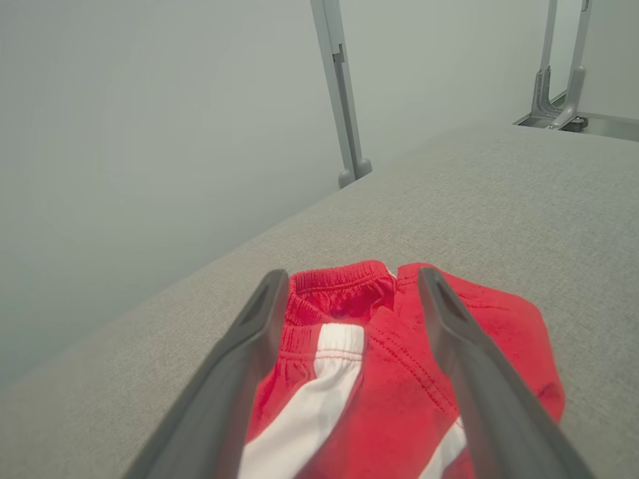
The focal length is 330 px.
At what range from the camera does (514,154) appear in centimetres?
42.0

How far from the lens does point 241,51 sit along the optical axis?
0.59 metres

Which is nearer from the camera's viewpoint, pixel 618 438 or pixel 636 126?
pixel 618 438

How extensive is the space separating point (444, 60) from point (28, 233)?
951 millimetres

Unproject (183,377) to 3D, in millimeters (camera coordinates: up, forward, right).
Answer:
(-104, 252, -101)

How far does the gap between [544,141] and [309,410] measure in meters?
0.49

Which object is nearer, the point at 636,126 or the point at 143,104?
the point at 143,104

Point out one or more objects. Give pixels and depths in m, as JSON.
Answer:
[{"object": "waistband", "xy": [337, 284], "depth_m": 0.240}]

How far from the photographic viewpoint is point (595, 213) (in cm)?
28.6

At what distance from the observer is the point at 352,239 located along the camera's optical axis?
0.34 metres

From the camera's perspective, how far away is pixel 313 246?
0.35 m

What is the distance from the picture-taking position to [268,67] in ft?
2.05

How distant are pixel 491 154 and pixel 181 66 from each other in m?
0.49

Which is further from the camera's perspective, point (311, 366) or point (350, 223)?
point (350, 223)

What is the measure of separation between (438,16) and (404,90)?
19.6cm

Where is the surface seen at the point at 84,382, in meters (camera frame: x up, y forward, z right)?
(-0.119, 0.284, -0.195)

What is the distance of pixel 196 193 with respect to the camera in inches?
24.75

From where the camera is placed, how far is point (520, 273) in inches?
9.72
